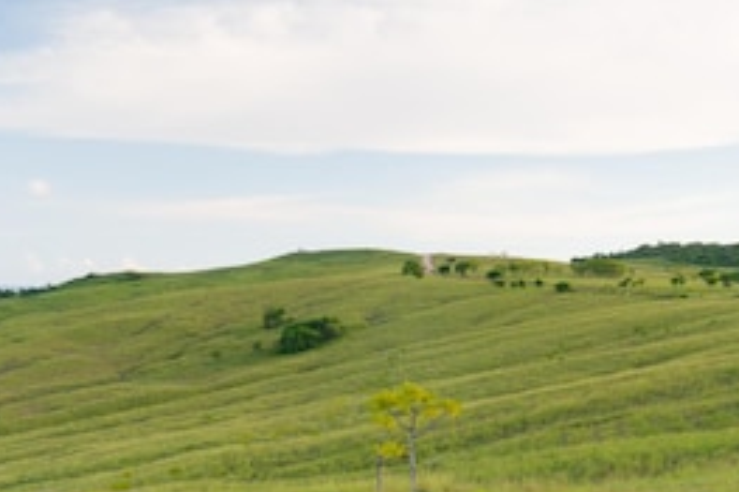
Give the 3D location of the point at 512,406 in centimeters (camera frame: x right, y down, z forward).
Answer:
(675, 761, 4314)

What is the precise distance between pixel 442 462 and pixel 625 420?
7950 mm

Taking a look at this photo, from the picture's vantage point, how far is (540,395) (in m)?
44.9

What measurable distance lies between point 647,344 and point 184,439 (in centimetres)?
3066

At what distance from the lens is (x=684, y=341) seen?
2300 inches

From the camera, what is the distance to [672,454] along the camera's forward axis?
93.4ft

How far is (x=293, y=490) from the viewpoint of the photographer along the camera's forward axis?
81.3 ft

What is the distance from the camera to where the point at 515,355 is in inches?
2661

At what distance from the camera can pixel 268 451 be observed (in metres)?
41.6

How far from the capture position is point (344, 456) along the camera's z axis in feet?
126

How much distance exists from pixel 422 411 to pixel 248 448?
66.9ft

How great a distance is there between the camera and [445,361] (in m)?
72.5

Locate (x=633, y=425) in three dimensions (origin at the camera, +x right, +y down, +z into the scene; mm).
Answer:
(10485, 7189, 36118)

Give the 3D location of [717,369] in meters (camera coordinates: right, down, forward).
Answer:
(16.33, 5.86, 42.76)

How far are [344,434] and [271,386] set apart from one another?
113 ft

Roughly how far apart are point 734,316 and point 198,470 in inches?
1695

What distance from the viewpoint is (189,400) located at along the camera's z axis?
7563 centimetres
